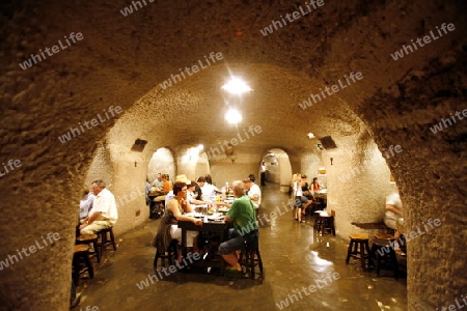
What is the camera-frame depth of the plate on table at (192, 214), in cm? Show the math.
Edge pixels: (183, 213), (203, 216)
Real span across the view ≈ 37.9 cm
Span in pixels = √((203 − 183)² + (216 − 213)²) = 20 px
Focal length ≈ 250 px
Distance = focal length × real span ÷ span in pixels = 250 × 37.9 ÷ 20 = 473.8 cm
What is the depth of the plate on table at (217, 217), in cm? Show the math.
Edge pixels: (207, 216), (224, 216)
Real span across the view ≈ 33.2 cm
Span in pixels = 224 − 207 = 17 px
Distance = focal length × real span ÷ span in pixels = 250 × 33.2 ÷ 17 = 488.2 cm
